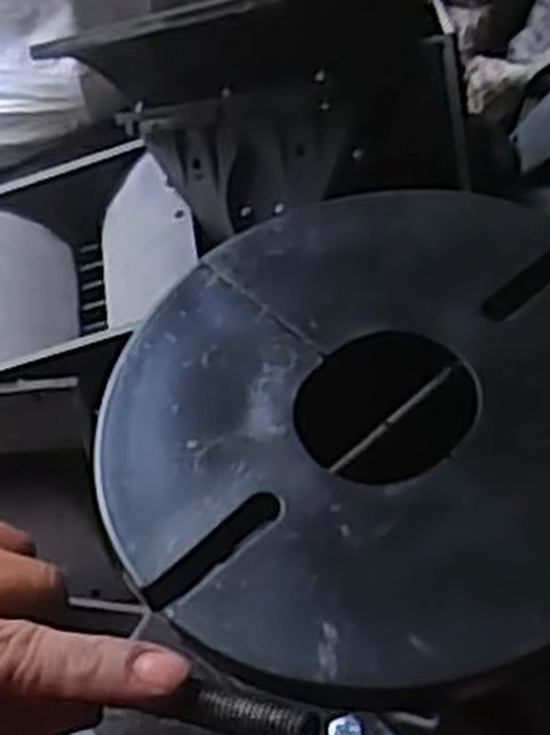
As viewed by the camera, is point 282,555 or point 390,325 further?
point 390,325

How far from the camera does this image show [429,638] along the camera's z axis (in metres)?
0.192

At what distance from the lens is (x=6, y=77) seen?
142.6 centimetres

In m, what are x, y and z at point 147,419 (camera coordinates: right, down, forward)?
(-0.026, 0.011, 0.233)

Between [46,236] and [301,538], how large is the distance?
0.909 m

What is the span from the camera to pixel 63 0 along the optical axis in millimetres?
1364

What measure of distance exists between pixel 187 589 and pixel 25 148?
4.316ft

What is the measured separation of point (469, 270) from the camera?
0.798 feet

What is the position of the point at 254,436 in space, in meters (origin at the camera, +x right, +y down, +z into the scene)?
(-0.004, 0.014, 0.225)

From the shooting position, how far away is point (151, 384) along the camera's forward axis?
0.239 metres

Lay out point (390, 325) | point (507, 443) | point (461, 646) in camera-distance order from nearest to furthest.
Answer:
point (461, 646) < point (507, 443) < point (390, 325)

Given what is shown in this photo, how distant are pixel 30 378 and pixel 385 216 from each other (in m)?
0.688

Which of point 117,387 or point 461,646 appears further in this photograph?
point 117,387

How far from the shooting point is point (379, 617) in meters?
0.196

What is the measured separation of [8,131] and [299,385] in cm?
130.9

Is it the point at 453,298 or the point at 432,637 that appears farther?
the point at 453,298

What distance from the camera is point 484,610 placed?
0.635ft

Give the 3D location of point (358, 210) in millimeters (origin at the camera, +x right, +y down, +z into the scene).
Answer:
(19, -34, 257)

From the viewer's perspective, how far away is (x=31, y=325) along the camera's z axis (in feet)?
3.280

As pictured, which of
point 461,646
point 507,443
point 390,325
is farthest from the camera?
point 390,325

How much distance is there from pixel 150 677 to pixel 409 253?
0.120m

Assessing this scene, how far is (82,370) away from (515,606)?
745mm

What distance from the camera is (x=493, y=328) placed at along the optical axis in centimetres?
23.1
